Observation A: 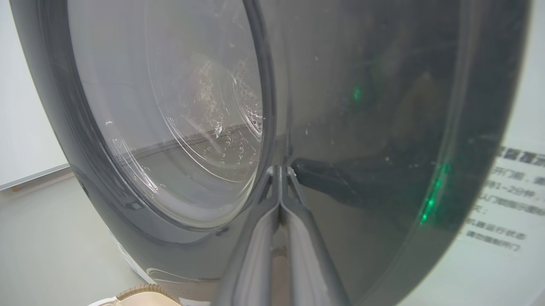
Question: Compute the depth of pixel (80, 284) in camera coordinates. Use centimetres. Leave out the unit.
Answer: 50.6

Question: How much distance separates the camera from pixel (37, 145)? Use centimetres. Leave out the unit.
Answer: 76.7

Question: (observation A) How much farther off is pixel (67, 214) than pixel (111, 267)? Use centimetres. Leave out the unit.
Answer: 19.5

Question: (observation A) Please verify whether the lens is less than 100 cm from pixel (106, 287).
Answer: yes

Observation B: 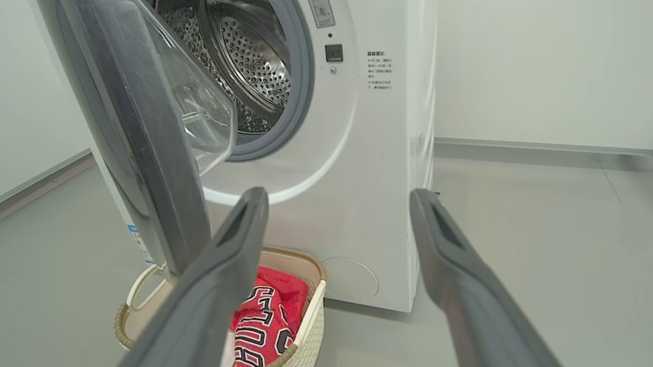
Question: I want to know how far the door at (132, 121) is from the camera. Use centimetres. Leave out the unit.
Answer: 23.1

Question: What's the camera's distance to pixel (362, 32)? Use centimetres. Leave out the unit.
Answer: 42.8

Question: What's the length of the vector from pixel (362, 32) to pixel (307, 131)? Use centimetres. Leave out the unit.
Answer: 16.5

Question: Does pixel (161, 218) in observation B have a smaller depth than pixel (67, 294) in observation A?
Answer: yes

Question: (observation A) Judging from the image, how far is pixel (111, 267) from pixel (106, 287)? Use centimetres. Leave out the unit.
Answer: 6.4

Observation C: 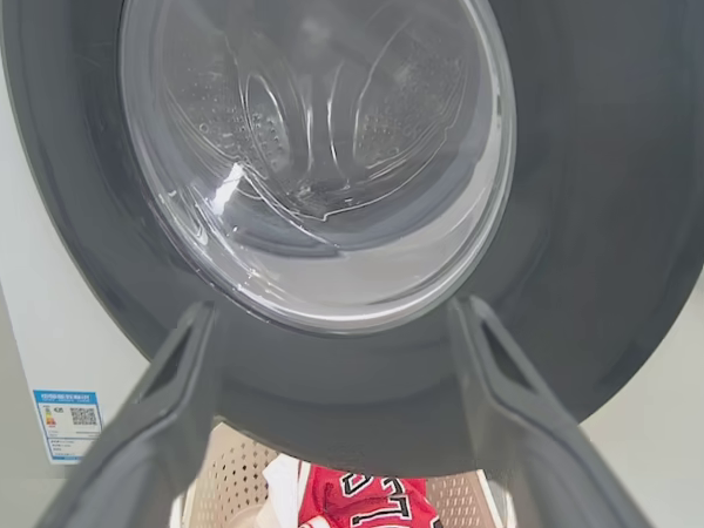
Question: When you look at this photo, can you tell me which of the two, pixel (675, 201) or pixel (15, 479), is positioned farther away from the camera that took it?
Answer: pixel (15, 479)

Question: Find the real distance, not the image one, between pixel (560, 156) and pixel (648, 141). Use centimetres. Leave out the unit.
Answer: 3.9

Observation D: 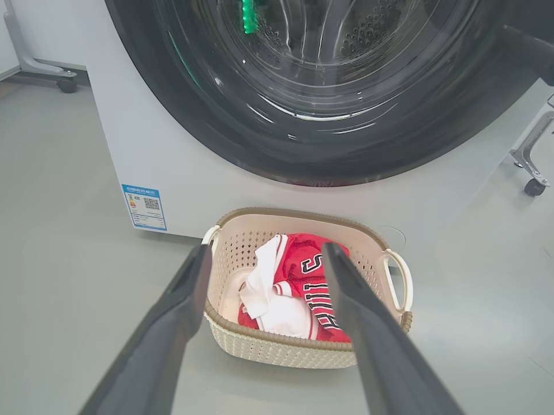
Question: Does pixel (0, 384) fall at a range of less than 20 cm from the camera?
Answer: no

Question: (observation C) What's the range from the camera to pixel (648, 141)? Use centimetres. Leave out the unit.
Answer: 25.6

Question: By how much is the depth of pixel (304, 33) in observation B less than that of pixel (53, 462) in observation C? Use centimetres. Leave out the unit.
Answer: 15.8

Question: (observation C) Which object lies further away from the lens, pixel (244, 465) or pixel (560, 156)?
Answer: pixel (244, 465)

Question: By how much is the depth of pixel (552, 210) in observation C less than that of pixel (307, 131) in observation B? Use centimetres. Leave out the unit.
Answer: 25.1

